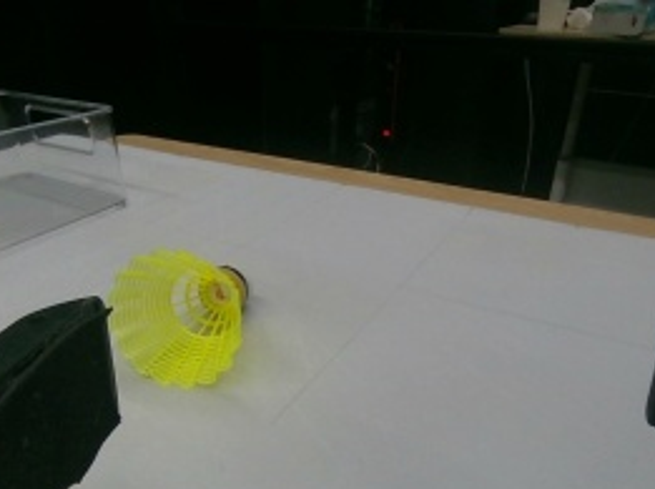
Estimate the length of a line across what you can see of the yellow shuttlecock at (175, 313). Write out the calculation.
Real size ≈ 5.9 cm
Opposite edges: (165, 382), (184, 253)
Size in pixels = √((184 − 165)² + (382 − 253)²) = 130 px
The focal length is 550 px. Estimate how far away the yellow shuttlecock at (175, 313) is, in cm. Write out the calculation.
Depth = focal length × real size / size in pixels = 550 × 5.9 / 130 = 25.0 cm
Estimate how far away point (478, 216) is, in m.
0.42
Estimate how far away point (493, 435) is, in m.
0.22
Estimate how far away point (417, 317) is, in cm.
30.0
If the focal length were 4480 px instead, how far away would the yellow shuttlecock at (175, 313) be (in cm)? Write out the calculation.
Depth = focal length × real size / size in pixels = 4480 × 5.9 / 130 = 203.3 cm
